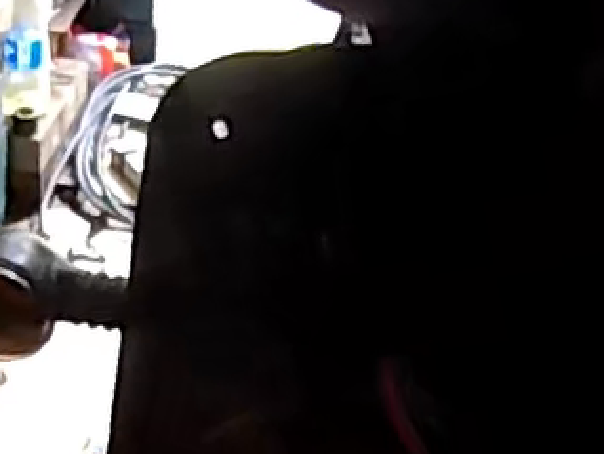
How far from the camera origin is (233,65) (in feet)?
1.090

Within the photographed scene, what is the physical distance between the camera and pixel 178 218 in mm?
343

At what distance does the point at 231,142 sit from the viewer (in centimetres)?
33.8

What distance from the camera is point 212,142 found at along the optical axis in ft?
1.105

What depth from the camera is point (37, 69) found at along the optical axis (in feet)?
5.147

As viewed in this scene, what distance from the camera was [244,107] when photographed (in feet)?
1.101

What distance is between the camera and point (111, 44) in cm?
187.6

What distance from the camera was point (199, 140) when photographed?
33.7 centimetres
